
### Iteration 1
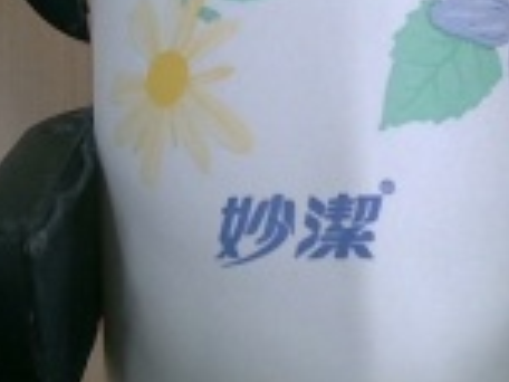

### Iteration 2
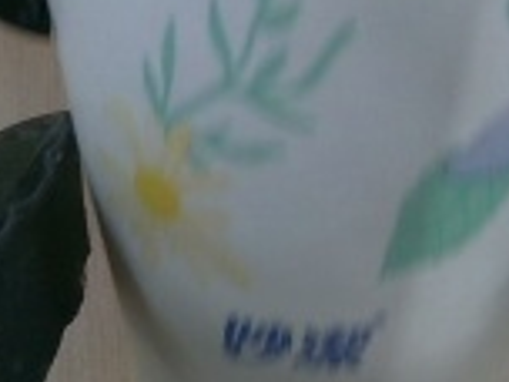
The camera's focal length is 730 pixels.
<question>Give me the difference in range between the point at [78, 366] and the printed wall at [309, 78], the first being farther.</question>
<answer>Approximately 10.2 centimeters.</answer>
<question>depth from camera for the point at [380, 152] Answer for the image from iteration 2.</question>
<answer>Approximately 6.1 centimeters.</answer>
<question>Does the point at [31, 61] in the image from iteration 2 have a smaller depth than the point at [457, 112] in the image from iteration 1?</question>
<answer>No.</answer>
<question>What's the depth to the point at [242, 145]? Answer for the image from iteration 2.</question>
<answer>Approximately 6.2 centimeters.</answer>
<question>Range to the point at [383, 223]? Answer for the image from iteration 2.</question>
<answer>Approximately 6.6 centimeters.</answer>
